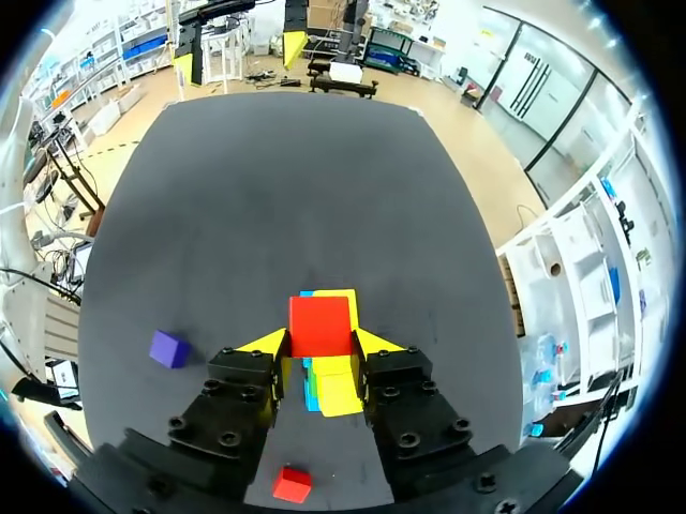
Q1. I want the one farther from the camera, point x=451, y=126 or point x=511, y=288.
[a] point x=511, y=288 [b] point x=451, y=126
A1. b

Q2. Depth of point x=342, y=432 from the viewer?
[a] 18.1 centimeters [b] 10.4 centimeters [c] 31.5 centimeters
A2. a

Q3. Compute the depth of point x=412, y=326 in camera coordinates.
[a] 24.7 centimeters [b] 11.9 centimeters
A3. a

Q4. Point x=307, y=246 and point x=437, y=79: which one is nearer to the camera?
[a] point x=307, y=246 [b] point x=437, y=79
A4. a

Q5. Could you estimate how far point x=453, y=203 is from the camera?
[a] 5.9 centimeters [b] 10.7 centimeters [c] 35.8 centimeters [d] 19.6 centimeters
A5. c

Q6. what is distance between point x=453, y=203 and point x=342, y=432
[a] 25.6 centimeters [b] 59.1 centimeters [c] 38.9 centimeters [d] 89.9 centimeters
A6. c

